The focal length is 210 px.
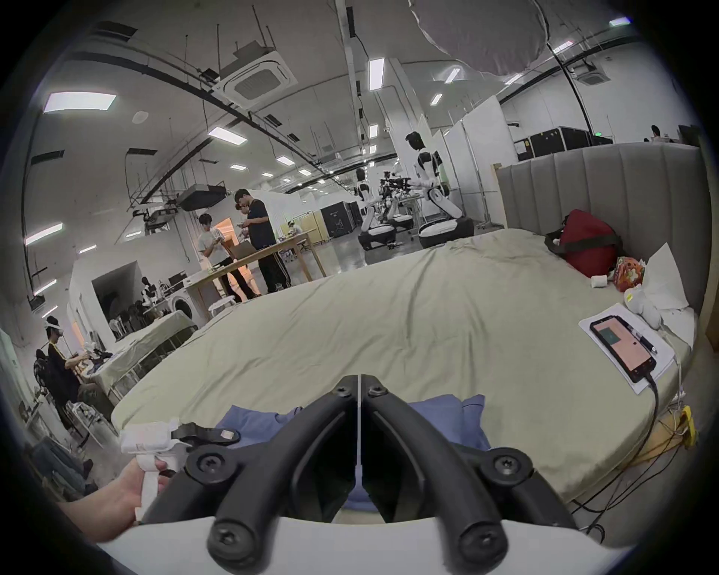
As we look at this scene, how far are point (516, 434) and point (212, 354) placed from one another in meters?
0.940

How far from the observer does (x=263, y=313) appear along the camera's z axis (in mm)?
981

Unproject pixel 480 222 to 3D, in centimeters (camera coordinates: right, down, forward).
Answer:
(208.7, -113.6, 319.1)

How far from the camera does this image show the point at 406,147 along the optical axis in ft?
16.248

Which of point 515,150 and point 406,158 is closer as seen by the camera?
point 515,150

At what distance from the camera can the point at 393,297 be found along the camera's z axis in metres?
0.691

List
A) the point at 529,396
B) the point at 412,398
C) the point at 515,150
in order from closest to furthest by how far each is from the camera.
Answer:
the point at 529,396 < the point at 412,398 < the point at 515,150

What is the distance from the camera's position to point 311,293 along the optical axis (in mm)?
1027

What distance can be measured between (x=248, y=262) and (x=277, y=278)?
34.96 inches

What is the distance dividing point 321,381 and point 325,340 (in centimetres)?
16.6

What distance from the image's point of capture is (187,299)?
2.215 metres

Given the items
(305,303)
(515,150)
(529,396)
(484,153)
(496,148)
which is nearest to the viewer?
(529,396)

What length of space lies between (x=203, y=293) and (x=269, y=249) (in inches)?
55.45

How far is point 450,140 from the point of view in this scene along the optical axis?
9.902ft

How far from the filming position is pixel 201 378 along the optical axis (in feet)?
1.744

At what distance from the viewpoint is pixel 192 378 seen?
0.545 m

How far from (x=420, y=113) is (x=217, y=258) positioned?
6.057 meters

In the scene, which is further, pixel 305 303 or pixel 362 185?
pixel 362 185

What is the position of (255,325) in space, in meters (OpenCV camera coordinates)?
(-0.456, 0.167, 0.852)

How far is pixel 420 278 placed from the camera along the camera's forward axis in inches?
30.04

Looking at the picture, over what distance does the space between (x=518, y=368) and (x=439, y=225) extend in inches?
95.75

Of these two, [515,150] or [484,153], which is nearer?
[515,150]

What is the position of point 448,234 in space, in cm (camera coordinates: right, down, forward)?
(104.7, -62.8, 231.9)
